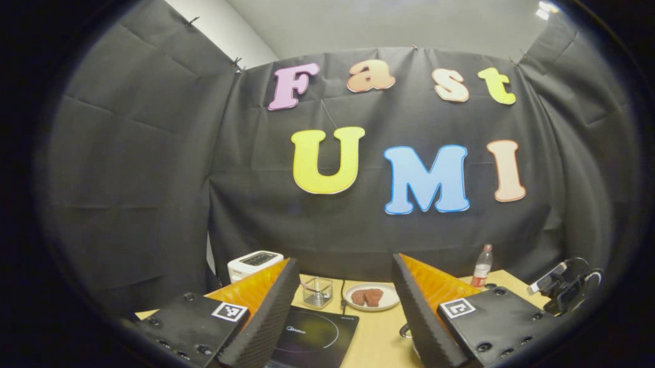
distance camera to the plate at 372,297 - 647 millimeters
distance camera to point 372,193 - 859 millimeters
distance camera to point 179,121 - 811 millimeters
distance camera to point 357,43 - 2042 millimeters
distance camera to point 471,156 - 736 millimeters
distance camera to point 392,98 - 886 millimeters
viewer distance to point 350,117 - 939 millimeters
